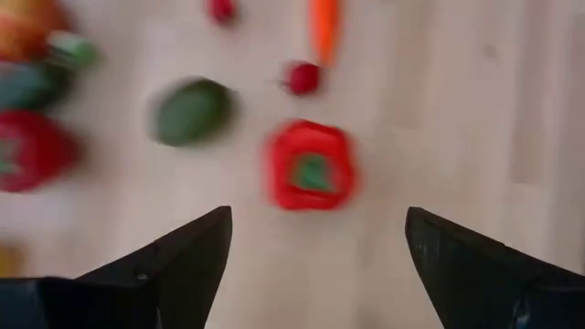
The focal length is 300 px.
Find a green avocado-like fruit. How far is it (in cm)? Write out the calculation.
Location: (194, 113)
Edge pixels: (156, 133), (230, 90)
Size in the image = √((230 - 156)² + (133 - 90)²) = 86 px
True size ≈ 7.2 cm
Distance from the camera = focal length · true size / size in the image = 300 · 7.2 / 86 = 25.1 cm
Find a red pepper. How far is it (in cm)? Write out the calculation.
Location: (309, 147)
Edge pixels: (312, 122), (312, 208)
Size in the image = 208 - 122 = 86 px
True size ≈ 6.4 cm
Distance from the camera = focal length · true size / size in the image = 300 · 6.4 / 86 = 22.3 cm
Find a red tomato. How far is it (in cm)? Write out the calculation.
Location: (37, 146)
Edge pixels: (37, 114), (37, 185)
Size in the image = 185 - 114 = 71 px
True size ≈ 6.0 cm
Distance from the camera = focal length · true size / size in the image = 300 · 6.0 / 71 = 25.4 cm
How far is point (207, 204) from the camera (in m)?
0.29
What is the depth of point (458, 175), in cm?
29.5
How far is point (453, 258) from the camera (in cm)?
7.8
